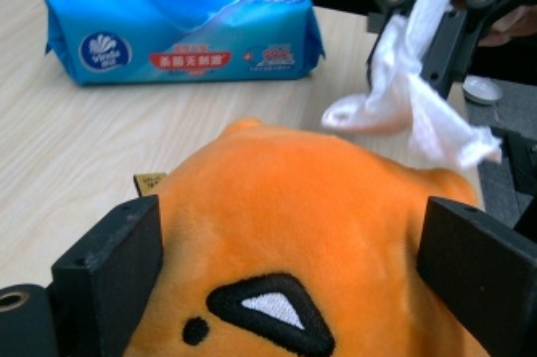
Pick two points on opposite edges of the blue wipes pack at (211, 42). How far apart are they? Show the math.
True size ≈ 20.5 cm
Endpoints: (49, 42), (320, 42)
Size in the image = 320 − 49 = 271 px
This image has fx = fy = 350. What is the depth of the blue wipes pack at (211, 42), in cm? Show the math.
Depth = focal length × true size ÷ size in the image = 350 × 20.5 ÷ 271 = 26.5 cm
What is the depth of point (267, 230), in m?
0.09
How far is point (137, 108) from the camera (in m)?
0.27
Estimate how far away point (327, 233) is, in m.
0.09
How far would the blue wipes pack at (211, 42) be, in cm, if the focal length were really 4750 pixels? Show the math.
Depth = focal length × true size ÷ size in the image = 4750 × 20.5 ÷ 271 = 359.3 cm
